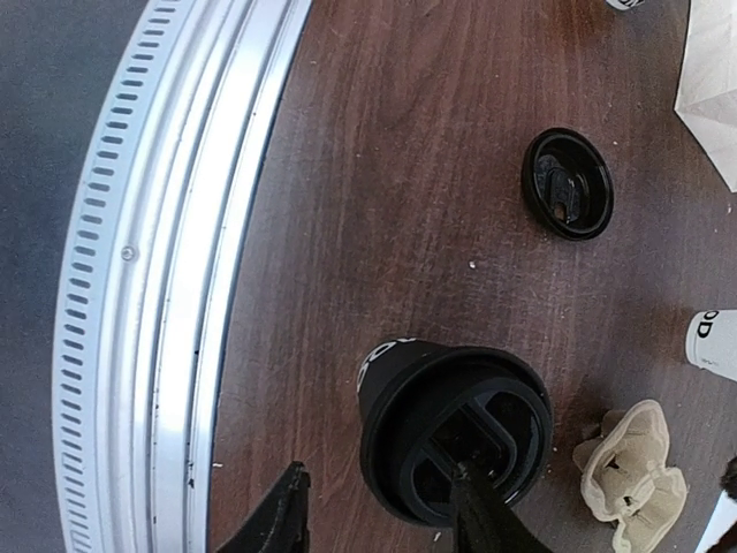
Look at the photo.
Suppose you drive the end effector forward by 11 centimetres. Would you still come up short of the cup seen at (712, 328)? Write 1 for yes and 0 for no.
1
How far does the arm still need to advance before the fingertips are even with the black lid seen at (567, 181) in centimeters? A rough figure will do.
About 23 centimetres.
I'm trying to aim at the black lid seen at (567, 181) — tell me the sideways and up/down shift. In centimeters, please. A rough figure will do.
Right 15 centimetres, up 4 centimetres.
What's the left-right separation from the fingertips to the cup seen at (712, 328) in centimeters? A rough figure will do.
Right 35 centimetres.
